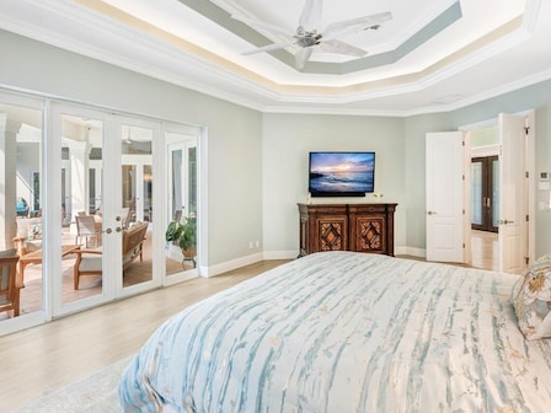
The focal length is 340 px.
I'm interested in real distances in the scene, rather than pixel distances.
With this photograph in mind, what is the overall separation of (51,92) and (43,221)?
1.24m

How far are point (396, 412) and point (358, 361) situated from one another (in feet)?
0.62

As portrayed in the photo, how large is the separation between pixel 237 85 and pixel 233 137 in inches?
35.5

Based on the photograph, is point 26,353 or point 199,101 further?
point 199,101

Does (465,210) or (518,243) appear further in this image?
(465,210)

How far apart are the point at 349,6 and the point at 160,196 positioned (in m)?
3.13

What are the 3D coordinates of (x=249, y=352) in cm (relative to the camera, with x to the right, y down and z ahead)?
(-11, 56, 135)

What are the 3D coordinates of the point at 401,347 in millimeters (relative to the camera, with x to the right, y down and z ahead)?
(464, 520, 1329)

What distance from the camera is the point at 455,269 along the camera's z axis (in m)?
2.54

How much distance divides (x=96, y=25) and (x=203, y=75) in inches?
59.5

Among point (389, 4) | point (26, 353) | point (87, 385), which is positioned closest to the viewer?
point (87, 385)

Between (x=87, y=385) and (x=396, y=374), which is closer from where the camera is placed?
(x=396, y=374)

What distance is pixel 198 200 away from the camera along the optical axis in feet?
16.1

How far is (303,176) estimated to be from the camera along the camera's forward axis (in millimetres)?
6113

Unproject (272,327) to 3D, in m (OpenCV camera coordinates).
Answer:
(-0.02, 0.50, 1.46)

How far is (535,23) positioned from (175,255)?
4636 millimetres

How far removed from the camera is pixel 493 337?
1431 millimetres

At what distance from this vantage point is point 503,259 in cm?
450

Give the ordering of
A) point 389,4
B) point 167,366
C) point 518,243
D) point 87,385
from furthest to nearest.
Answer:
1. point 518,243
2. point 389,4
3. point 87,385
4. point 167,366

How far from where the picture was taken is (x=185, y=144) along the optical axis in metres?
4.72

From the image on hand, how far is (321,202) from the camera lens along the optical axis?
6021 millimetres

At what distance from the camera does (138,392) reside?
1609mm

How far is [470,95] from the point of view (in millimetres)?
5312
